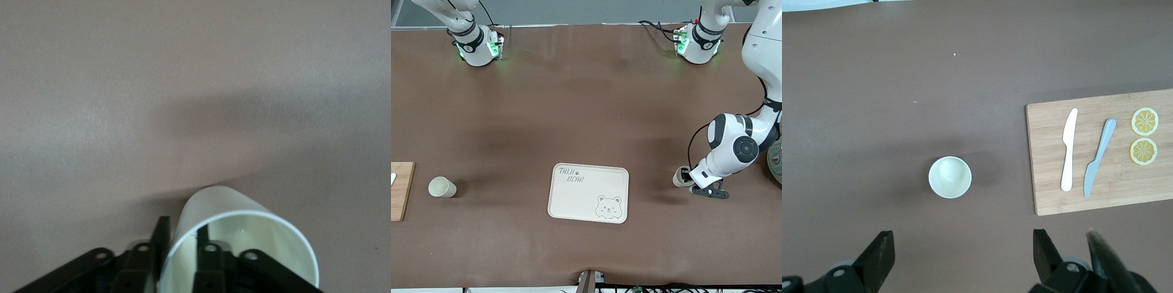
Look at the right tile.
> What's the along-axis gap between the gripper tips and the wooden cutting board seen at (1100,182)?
around 328 millimeters
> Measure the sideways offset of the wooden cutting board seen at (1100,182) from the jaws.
right by 270 millimeters
